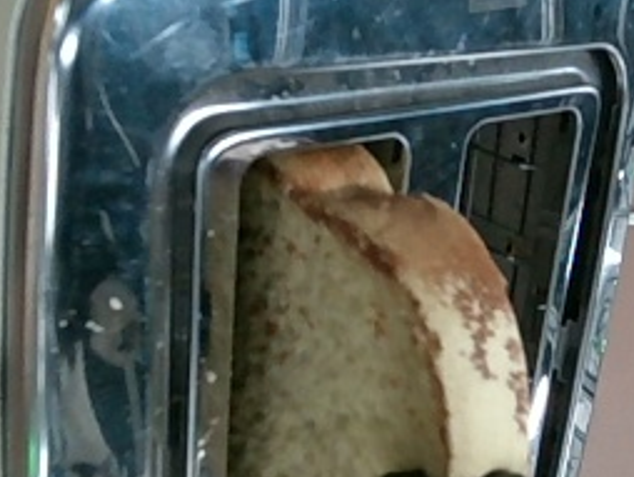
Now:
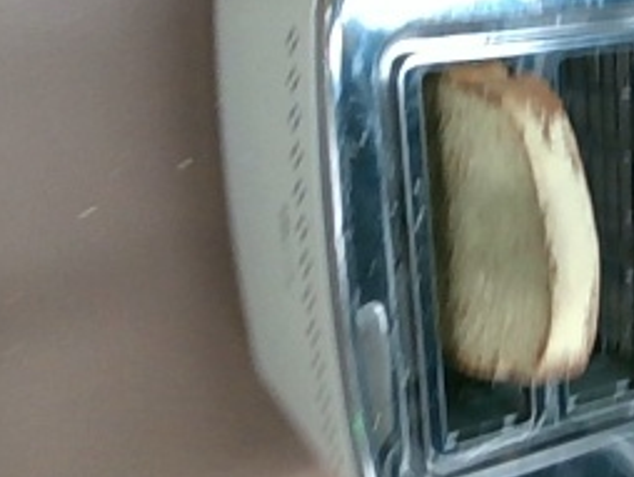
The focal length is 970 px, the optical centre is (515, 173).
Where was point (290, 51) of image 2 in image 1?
out of view
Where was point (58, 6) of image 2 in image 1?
out of view
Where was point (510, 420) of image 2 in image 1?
out of view
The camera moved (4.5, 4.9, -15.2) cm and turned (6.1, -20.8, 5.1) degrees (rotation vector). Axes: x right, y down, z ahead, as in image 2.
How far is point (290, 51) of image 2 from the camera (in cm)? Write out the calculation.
Same point in image 1: out of view, so can't triangulate
Estimated depth ≈ 32.8 cm
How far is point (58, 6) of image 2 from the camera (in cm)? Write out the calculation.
Same point in image 1: out of view, so can't triangulate
Estimated depth ≈ 42.2 cm
